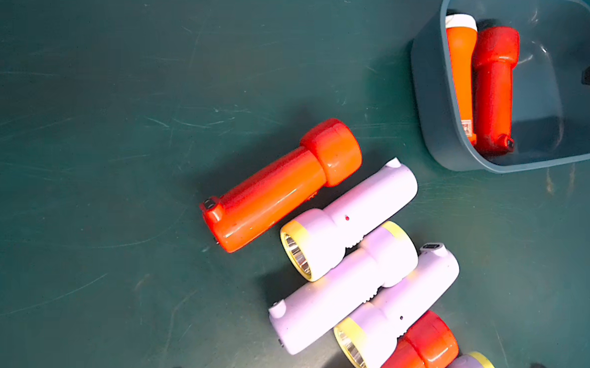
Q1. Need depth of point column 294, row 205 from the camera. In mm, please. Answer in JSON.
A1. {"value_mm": 255}

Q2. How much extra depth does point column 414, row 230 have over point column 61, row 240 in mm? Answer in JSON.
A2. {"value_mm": 64}

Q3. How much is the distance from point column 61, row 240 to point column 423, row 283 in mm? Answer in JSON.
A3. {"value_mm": 260}

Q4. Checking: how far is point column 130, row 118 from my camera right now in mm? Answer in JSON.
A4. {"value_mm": 257}

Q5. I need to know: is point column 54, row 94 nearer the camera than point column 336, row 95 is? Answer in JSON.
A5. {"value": true}

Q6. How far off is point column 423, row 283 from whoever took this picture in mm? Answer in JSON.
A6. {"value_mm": 269}

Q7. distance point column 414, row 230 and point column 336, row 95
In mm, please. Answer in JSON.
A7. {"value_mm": 142}

